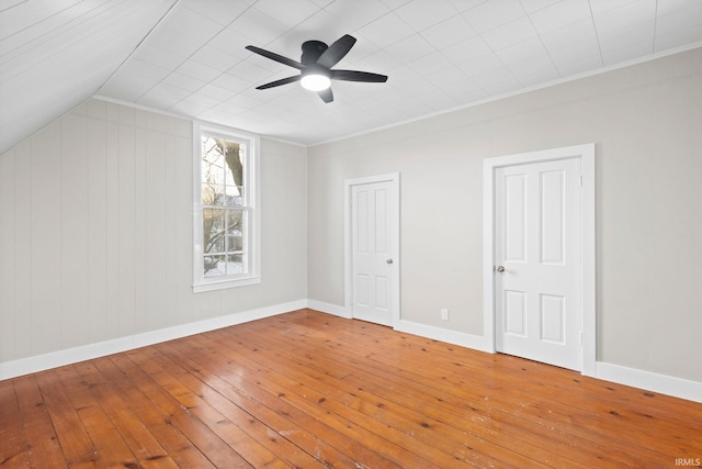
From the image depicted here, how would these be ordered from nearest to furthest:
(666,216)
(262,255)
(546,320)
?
(666,216) → (546,320) → (262,255)

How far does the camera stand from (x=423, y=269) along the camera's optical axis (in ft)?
14.1

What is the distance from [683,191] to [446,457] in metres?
2.82

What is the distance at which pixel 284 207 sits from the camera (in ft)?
18.1

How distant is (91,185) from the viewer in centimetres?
359

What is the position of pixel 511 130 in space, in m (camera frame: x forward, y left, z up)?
(3.60, -1.73, 1.12)

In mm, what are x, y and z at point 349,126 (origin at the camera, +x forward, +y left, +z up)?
(4754, 23, 1530)

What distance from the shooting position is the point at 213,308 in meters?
4.62

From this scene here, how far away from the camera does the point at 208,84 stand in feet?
10.8

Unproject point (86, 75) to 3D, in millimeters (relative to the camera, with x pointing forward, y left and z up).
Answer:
(2619, 2077, 1247)

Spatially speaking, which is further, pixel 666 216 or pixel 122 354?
pixel 122 354

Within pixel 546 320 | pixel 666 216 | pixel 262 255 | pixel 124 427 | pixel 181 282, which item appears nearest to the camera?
pixel 124 427

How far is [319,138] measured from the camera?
539cm

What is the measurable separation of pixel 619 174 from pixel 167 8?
12.4 ft

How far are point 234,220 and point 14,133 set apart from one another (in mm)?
2521

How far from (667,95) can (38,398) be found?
227 inches

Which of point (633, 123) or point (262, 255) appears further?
point (262, 255)

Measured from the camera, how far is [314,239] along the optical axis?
5.74 metres

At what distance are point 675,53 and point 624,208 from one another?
129 cm

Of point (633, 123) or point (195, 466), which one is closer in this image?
point (195, 466)

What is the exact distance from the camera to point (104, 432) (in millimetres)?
2283

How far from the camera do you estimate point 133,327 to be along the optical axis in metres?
3.89

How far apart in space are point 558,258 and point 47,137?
5.23 meters
